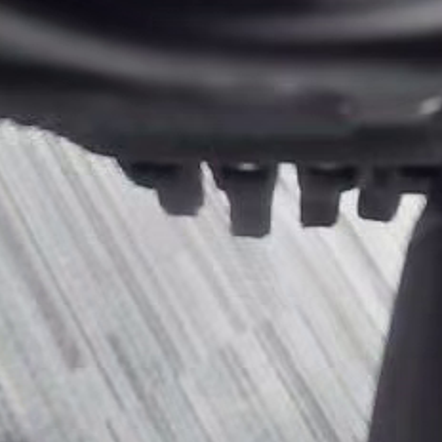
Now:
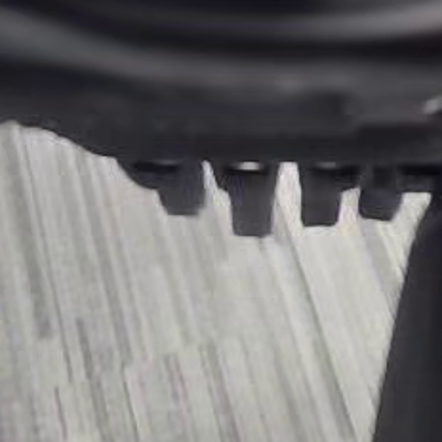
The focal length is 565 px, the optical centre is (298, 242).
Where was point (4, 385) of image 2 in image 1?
[46, 434]
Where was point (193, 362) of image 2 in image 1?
[253, 350]
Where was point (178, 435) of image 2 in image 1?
[258, 435]
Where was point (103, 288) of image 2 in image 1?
[127, 293]
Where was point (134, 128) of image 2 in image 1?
on the gripper
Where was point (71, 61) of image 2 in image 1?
on the gripper
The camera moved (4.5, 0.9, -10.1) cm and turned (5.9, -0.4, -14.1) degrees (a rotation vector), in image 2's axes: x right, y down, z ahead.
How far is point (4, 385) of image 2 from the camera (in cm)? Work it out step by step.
Match in image 1: (46, 434)
Lens distortion: small
Corrected for the turn = (46, 434) rotated by (-5.9, 0.4, 14.1) degrees = (-6, 430)
Parallax in y = 430 - 385 = 45 px
Pixels from centre = 430 - 242 = 188 px
Depth = (focal length * move down - pixels from centre * move ahead) / parallax = (565 * 0.9 - 188 * (-10.1)) / 45 = (508.5 - (-1898.8)) / 45 = 2407.3 / 45 = 53.5 cm
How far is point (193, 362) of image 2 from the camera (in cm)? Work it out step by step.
Match in image 1: (253, 350)
Lens distortion: small
Corrected for the turn = (253, 350) rotated by (-5.9, 0.4, 14.1) degrees = (223, 397)
Parallax in y = 397 - 362 = 35 px
Pixels from centre = 397 - 242 = 155 px
Depth = (focal length * move down - pixels from centre * move ahead) / parallax = (565 * 0.9 - 155 * (-10.1)) / 35 = (508.5 - (-1565.5)) / 35 = 2074 / 35 = 59.3 cm
